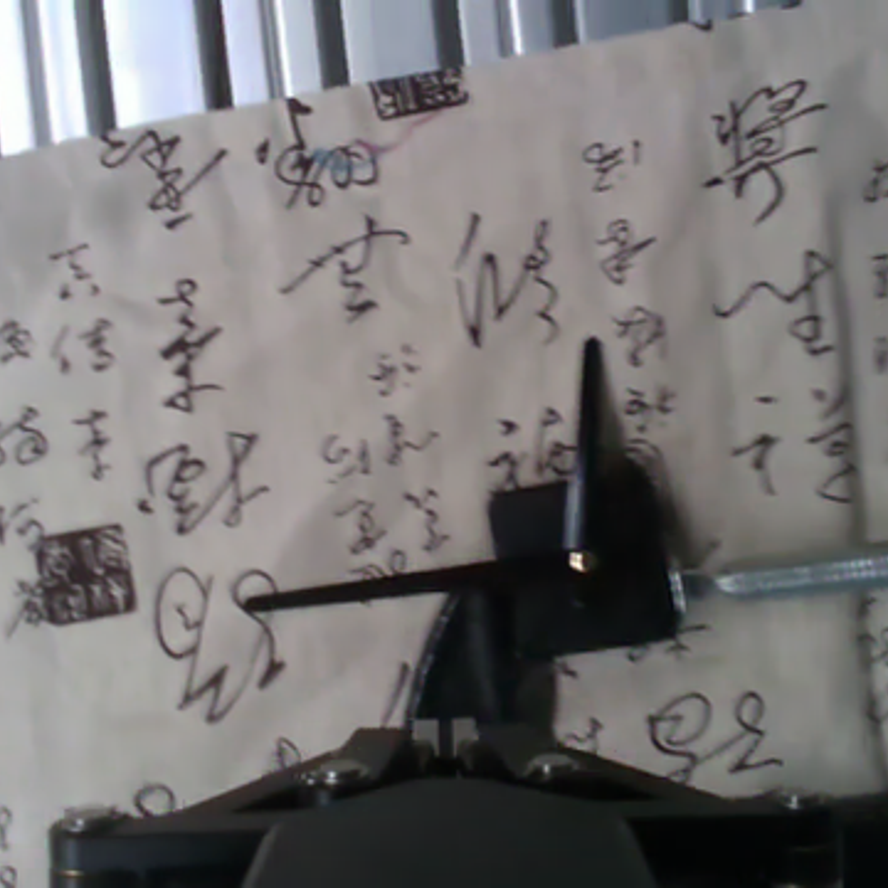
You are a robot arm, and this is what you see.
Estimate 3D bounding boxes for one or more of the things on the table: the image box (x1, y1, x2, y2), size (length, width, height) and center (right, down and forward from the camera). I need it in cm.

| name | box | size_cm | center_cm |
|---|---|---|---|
| black clock mechanism | [244, 338, 683, 725] | [13.4, 8.6, 3.0] | [2.0, 4.4, 35.5] |

